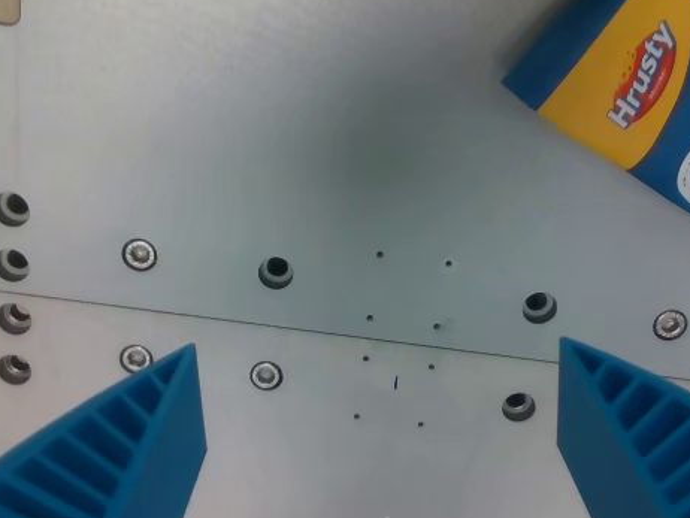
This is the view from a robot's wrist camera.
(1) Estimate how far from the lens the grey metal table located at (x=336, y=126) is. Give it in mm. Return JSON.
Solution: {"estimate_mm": 374}
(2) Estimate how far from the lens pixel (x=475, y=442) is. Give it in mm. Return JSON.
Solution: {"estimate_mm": 432}
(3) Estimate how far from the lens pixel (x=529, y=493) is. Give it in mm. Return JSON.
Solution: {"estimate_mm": 443}
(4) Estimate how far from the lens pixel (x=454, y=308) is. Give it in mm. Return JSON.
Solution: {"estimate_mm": 405}
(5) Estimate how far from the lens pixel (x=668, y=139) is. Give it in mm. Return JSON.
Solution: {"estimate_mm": 357}
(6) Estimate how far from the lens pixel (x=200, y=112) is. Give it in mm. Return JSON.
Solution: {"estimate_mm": 373}
